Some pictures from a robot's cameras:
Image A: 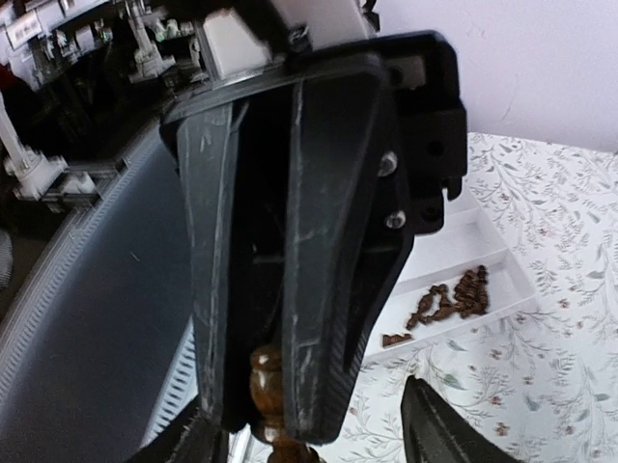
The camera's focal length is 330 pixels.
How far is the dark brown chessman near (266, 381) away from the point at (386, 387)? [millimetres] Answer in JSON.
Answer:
{"estimate_mm": 331}
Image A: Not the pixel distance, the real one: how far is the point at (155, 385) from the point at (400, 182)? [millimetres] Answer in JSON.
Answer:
{"estimate_mm": 422}
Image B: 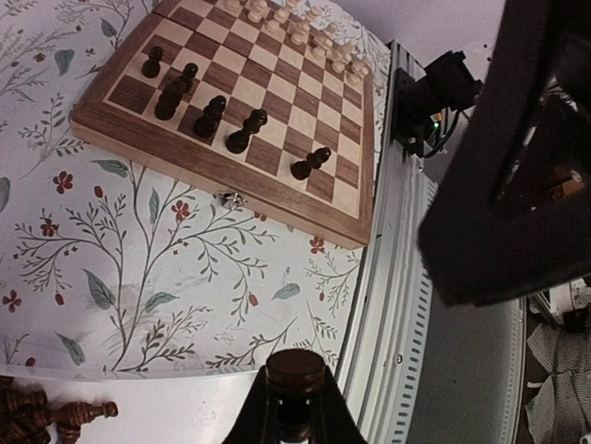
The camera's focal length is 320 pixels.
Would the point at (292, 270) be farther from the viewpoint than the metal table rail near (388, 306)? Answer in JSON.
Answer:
{"estimate": false}
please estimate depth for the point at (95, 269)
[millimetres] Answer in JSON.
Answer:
{"estimate_mm": 187}
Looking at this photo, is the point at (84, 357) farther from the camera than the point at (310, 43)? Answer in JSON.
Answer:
{"estimate": false}
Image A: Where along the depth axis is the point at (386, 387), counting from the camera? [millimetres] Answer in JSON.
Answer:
{"estimate_mm": 337}
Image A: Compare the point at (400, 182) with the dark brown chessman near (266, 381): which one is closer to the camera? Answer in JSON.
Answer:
{"estimate": "dark brown chessman near (266, 381)"}
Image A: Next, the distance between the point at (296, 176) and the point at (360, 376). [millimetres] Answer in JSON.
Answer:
{"estimate_mm": 342}
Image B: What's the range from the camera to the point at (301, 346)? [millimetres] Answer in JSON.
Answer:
{"estimate_mm": 257}
